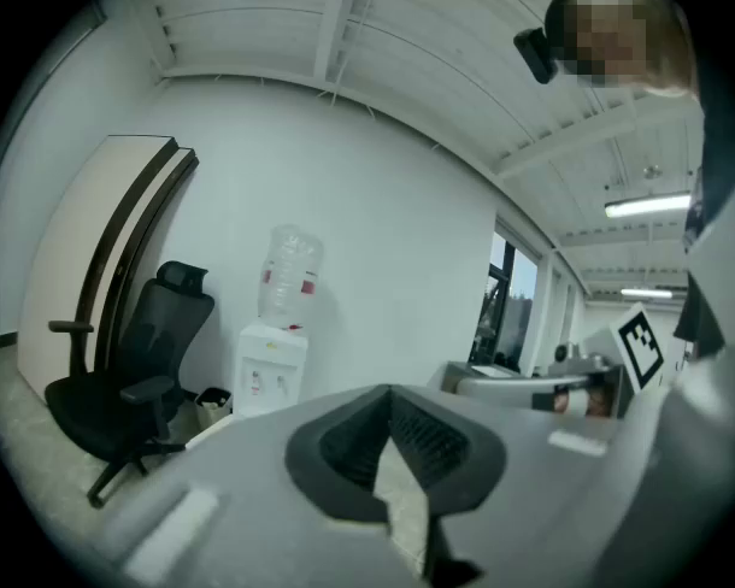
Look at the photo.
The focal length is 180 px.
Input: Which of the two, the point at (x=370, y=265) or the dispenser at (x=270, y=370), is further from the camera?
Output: The point at (x=370, y=265) is the more distant one.
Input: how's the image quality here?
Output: a bit soft, with fisheye distortion and dark corners
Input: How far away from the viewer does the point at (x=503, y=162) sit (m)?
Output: 1.29 metres.
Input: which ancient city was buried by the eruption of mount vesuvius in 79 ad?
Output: pompeii was buried by that eruption, along with nearby towns like herculaneum.
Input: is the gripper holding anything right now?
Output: no, there's nothing held between its fingers.
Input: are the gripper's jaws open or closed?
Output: the tips look closed together, with a gap between the fingers lower down.
